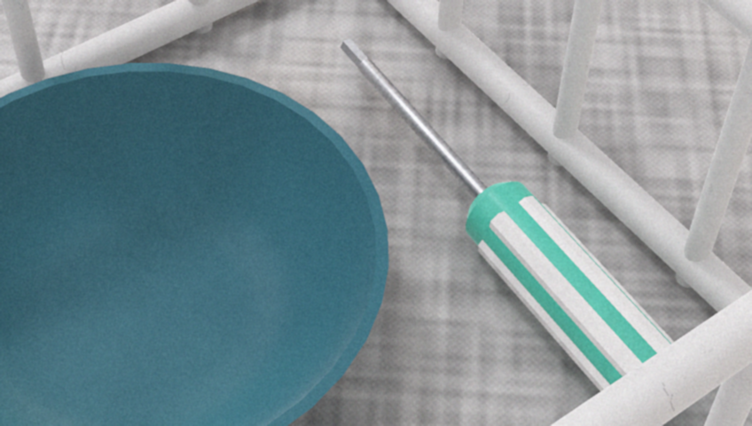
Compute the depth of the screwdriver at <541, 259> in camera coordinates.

33.6 cm

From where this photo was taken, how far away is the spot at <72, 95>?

35.8 cm

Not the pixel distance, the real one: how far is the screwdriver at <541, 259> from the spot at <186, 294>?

8.9 cm

